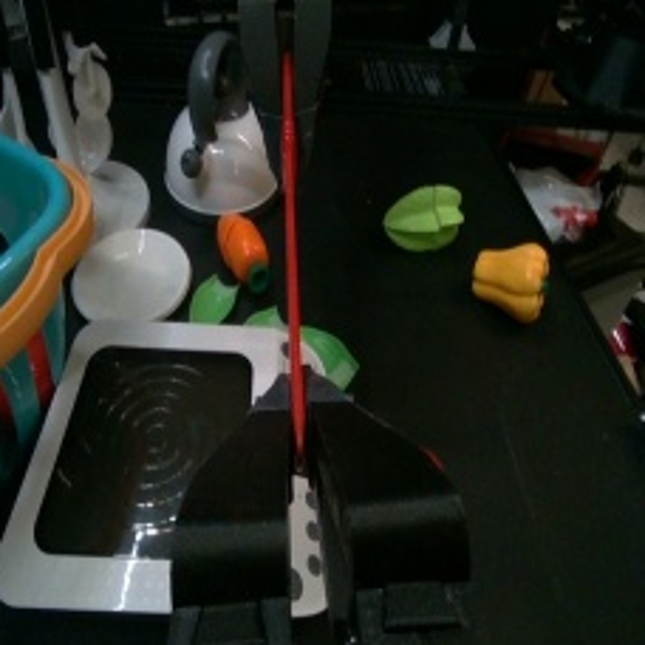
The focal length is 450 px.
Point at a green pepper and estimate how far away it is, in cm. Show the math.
Location: (428, 216)
Opposite edges: (382, 224), (461, 214)
Apparent size = √((461 - 382)² + (224 - 214)²) = 80 px
True size ≈ 7.4 cm
Depth = focal length · true size / apparent size = 450 · 7.4 / 80 = 41.6 cm
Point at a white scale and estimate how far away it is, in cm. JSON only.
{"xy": [165, 465], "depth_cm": 24.4}
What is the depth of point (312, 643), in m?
0.23
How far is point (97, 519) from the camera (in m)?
0.23
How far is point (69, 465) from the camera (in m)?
0.24
